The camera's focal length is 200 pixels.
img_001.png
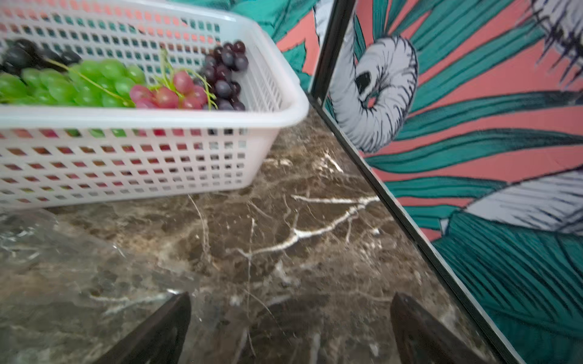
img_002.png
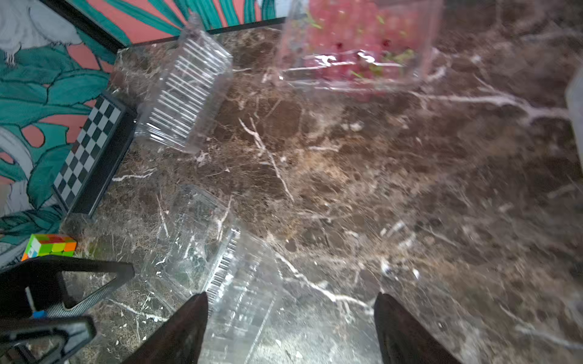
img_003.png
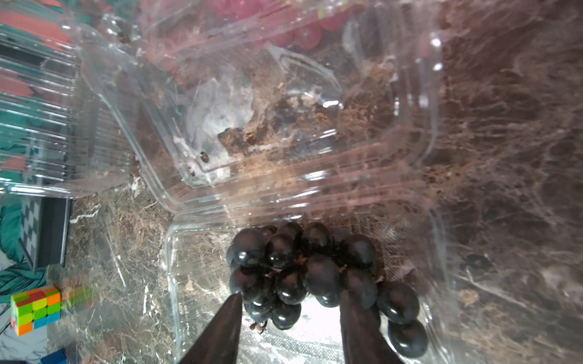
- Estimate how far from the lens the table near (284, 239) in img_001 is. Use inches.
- Roughly 7.9 inches
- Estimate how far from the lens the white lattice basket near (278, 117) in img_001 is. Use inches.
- Roughly 5.5 inches
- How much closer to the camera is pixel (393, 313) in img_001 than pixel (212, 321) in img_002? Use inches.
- 8.1 inches
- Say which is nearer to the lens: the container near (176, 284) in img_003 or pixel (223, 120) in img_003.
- Pixel (223, 120) in img_003
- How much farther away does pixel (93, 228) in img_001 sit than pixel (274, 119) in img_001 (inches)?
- Roughly 1.4 inches
